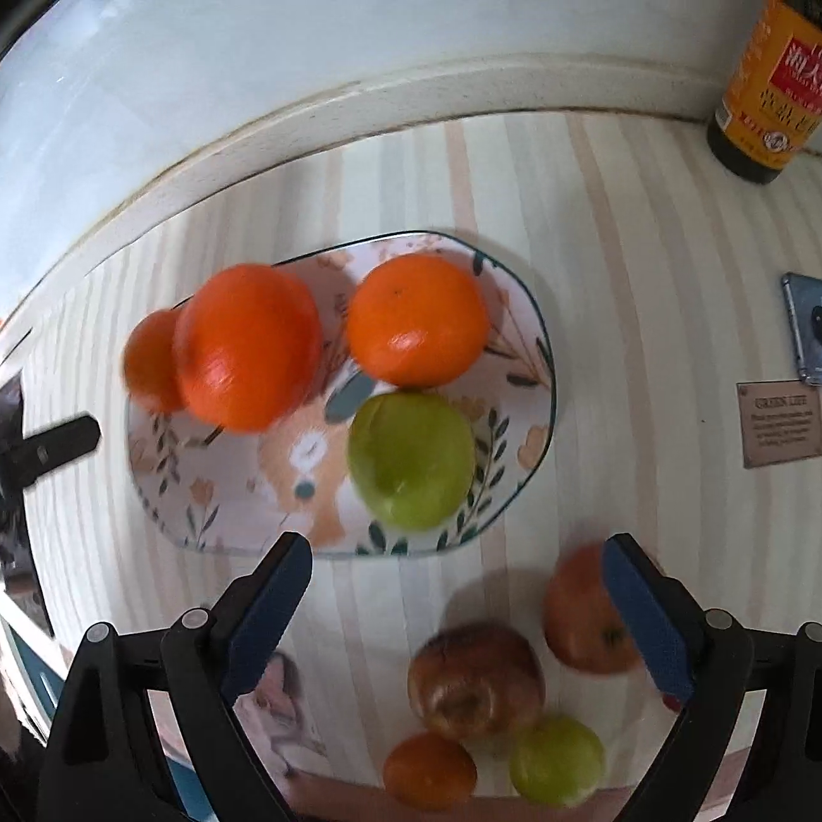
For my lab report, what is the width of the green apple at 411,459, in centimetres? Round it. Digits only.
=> 5
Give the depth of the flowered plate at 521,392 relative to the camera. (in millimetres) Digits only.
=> 176
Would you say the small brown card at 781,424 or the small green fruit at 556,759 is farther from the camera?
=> small brown card
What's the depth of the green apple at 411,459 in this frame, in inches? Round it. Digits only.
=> 6
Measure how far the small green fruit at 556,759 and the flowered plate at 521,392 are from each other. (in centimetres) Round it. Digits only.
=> 19
